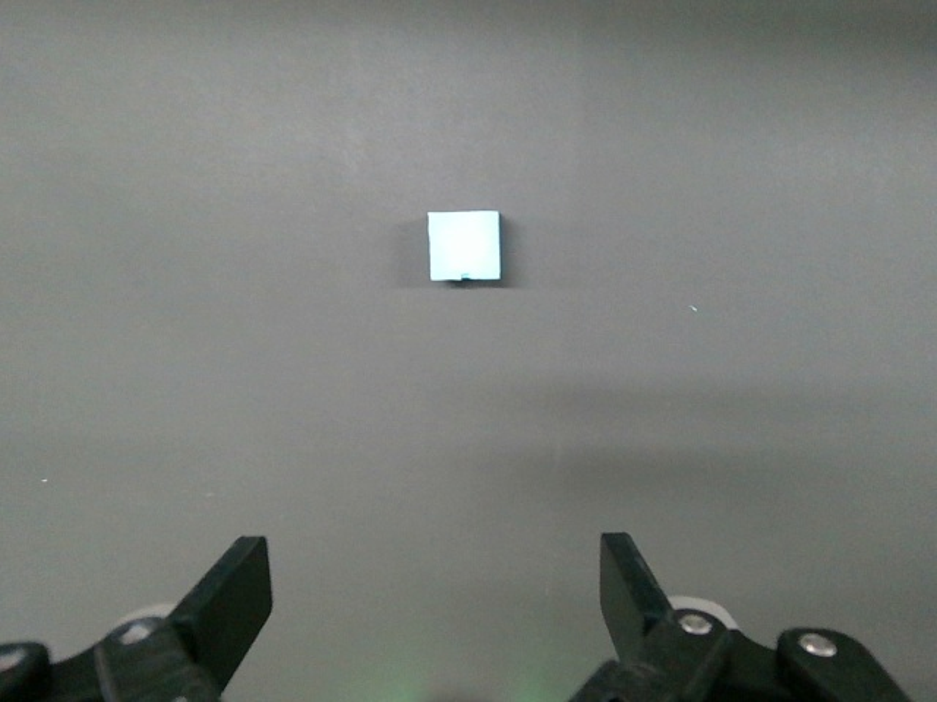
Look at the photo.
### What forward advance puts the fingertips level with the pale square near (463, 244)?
Approximately 381 mm.

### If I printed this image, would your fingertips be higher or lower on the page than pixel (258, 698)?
Higher.

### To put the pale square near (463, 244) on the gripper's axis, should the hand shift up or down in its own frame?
Up.

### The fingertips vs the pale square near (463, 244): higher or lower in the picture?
Lower.

